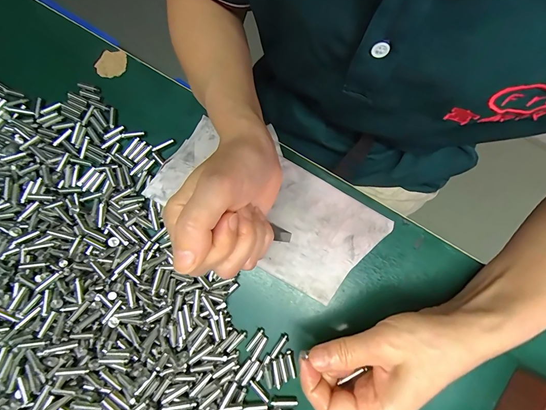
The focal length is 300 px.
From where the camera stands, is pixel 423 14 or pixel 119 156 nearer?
pixel 423 14

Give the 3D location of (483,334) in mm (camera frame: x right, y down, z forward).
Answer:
(130, 79, 188)

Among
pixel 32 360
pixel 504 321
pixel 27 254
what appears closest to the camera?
pixel 504 321

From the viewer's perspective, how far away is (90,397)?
0.731 feet

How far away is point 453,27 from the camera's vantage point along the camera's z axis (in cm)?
15.5

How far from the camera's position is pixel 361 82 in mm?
217

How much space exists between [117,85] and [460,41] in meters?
0.28

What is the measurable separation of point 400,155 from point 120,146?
0.31 metres

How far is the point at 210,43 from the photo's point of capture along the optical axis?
258mm

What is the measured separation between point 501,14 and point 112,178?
0.943 ft

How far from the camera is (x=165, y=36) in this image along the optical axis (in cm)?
116.2

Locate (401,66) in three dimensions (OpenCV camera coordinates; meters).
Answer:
(0.081, -0.087, 0.189)

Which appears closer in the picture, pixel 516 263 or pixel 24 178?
pixel 516 263

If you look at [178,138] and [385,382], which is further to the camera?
[178,138]

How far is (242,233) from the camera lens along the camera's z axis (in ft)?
0.59

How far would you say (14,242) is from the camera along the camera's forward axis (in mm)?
250

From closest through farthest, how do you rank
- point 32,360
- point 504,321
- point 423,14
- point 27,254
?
point 423,14
point 504,321
point 32,360
point 27,254

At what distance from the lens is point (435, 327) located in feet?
0.62

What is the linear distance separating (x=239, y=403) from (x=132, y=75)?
12.10 inches

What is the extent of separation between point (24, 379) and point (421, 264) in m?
0.31

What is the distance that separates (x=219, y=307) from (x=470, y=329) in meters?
0.18

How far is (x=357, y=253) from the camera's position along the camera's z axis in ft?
0.83

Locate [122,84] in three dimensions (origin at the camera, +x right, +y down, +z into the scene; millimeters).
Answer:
(-145, -116, 289)
